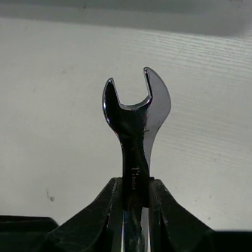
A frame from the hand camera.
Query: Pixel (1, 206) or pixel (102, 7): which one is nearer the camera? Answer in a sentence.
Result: In this photo, of pixel (1, 206) and pixel (102, 7), the one closer to the camera is pixel (102, 7).
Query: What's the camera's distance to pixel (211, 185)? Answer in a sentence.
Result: The camera depth at pixel (211, 185) is 13.0 inches.
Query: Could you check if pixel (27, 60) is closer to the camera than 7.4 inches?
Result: No.
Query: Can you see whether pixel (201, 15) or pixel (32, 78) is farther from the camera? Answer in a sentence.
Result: Between pixel (32, 78) and pixel (201, 15), the one that lies farther from the camera is pixel (32, 78).
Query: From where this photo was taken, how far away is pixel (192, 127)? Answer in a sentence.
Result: The picture puts pixel (192, 127) at a depth of 13.4 inches.
